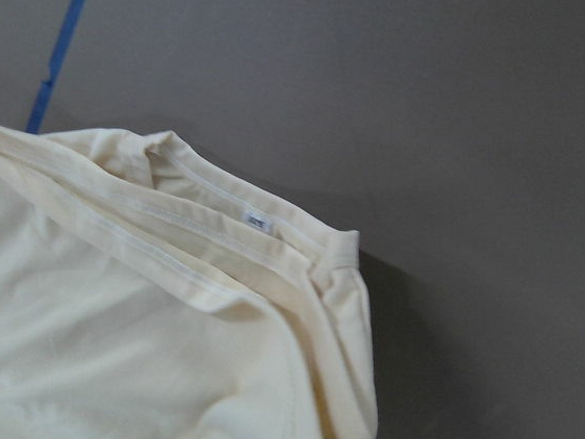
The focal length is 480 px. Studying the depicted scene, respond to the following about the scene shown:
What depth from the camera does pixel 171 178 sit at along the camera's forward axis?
29.8 cm

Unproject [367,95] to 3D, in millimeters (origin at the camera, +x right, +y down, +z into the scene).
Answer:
(42, -69, 268)

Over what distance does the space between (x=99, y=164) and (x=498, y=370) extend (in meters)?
0.265

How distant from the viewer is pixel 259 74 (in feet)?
0.939

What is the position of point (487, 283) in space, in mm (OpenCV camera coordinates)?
(105, 34, 255)

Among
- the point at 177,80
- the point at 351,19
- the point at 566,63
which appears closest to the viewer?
the point at 566,63

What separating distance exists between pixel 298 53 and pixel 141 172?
0.393 feet

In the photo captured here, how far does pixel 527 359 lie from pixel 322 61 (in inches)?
7.78

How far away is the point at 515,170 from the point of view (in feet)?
0.813

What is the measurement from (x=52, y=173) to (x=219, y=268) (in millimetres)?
127

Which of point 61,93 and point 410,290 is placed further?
point 61,93

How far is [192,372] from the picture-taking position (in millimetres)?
285

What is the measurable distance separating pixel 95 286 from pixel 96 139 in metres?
0.096

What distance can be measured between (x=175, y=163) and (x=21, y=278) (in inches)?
5.48

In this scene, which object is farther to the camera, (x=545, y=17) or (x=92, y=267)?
(x=92, y=267)

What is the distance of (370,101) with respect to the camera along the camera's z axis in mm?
268

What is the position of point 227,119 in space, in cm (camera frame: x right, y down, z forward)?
(-3.9, -6.1, 29.4)

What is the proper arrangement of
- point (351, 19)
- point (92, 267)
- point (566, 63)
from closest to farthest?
1. point (566, 63)
2. point (351, 19)
3. point (92, 267)

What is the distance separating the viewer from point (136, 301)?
30.5 centimetres

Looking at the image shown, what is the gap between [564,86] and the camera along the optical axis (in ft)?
0.783

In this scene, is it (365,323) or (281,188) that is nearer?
(365,323)

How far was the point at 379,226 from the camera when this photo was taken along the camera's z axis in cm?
27.0

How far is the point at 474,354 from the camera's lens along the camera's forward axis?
0.852 feet
